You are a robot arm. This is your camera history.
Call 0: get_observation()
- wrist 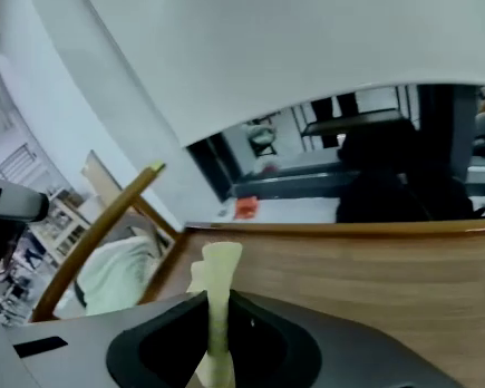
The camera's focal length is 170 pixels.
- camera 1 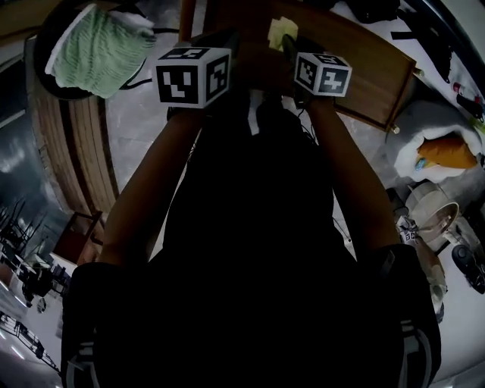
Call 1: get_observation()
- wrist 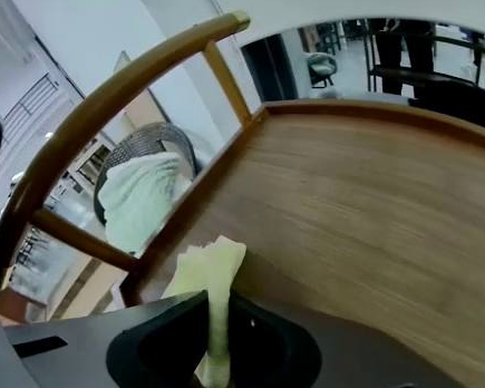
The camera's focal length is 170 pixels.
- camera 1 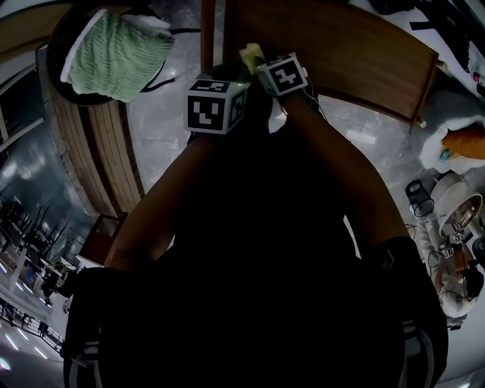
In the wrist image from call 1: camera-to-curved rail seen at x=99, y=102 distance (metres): 0.093
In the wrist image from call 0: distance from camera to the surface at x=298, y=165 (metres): 0.876
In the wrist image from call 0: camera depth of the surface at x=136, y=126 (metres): 0.517
